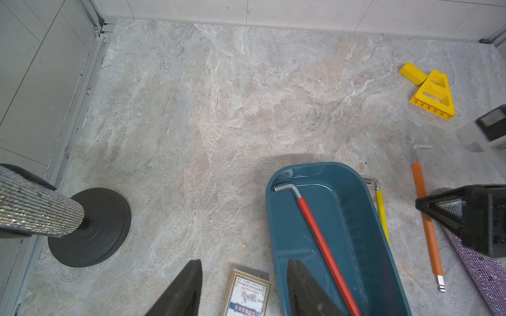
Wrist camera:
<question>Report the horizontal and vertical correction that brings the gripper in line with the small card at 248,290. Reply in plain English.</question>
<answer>Roughly 0.002 meters to the right and 0.177 meters down.</answer>
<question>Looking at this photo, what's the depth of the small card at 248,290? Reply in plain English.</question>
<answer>0.252 meters, roughly.</answer>
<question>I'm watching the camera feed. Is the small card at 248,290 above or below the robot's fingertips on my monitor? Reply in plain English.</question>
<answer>In the picture, the small card at 248,290 is below the robot's fingertips.</answer>
